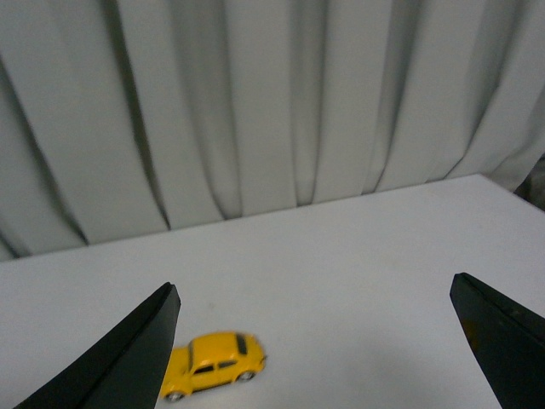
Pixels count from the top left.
Figure out whether the beetle toy at pixel <214, 365> lies left or right of the hand.
left
Approach-axis distance from fingertips to the beetle toy at pixel <214, 365>, please. In centimeters, please. Digits only.
13.0
To line the tool tip up with the beetle toy at pixel <214, 365>, do you move up or down in the image?
down
